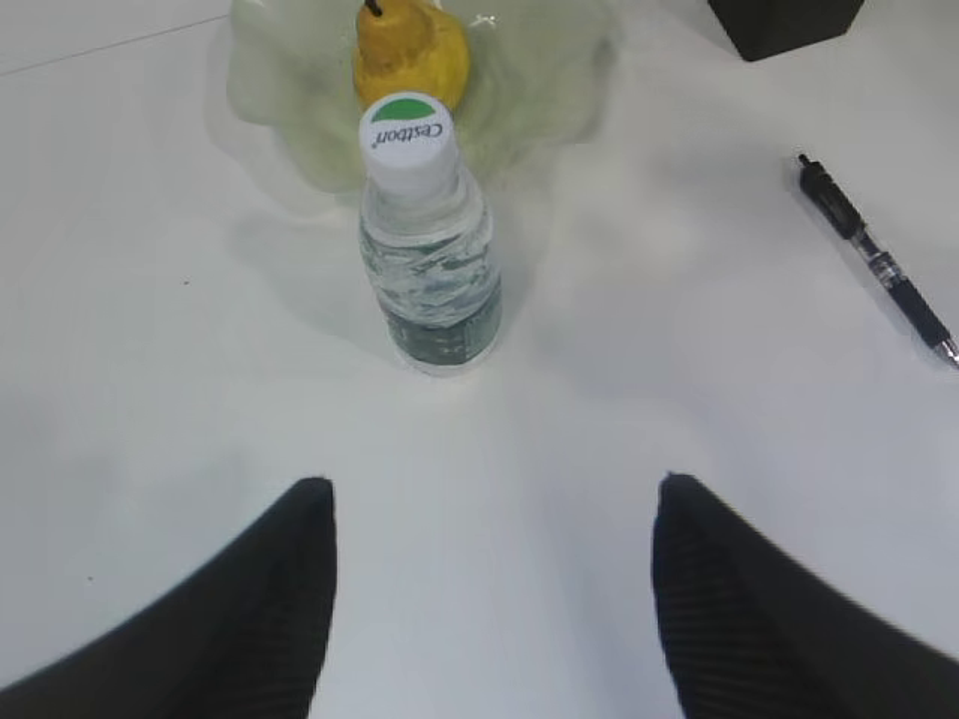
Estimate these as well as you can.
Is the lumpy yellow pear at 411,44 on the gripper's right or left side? left
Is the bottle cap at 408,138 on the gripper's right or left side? left
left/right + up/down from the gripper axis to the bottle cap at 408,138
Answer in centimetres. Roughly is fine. 3 centimetres to the left and 5 centimetres up
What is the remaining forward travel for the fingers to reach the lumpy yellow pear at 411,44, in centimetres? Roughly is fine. 32 centimetres
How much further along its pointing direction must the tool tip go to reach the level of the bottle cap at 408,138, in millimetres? 146 millimetres
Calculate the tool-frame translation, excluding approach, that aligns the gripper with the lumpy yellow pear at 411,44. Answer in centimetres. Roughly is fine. 4 centimetres to the left and 8 centimetres up
